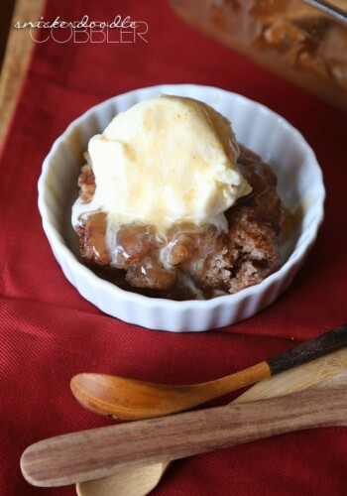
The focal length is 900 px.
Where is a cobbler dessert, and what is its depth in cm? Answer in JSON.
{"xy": [175, 204], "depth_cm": 35.9}
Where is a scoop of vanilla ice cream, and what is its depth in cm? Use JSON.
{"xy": [168, 165], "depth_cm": 35.8}
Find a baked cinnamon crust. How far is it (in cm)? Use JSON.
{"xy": [190, 243], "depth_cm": 36.1}
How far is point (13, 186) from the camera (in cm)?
42.3
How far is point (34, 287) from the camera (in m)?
0.391
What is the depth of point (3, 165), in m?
0.428
